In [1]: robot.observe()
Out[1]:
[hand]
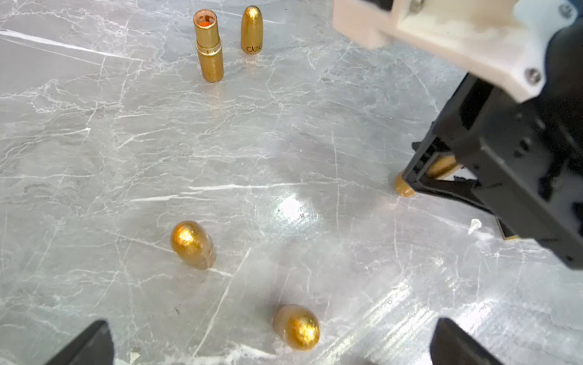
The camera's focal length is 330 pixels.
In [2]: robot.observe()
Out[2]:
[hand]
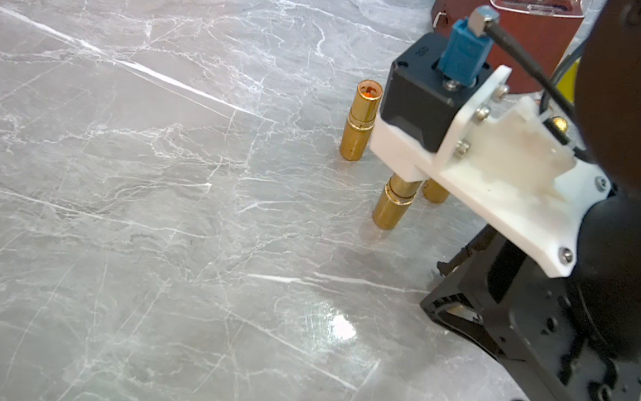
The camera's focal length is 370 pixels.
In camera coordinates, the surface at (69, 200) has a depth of 24 cm.
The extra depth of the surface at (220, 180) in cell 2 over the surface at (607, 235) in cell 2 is 13 cm.
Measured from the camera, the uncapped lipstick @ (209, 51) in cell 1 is 23 cm away.
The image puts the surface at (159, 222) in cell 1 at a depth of 23 cm.
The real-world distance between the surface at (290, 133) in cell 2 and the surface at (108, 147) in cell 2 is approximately 13 cm.
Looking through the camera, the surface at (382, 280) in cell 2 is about 24 cm away.
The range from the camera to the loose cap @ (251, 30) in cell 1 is 26 cm.
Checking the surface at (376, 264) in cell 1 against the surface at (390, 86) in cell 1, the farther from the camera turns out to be the surface at (390, 86) in cell 1.
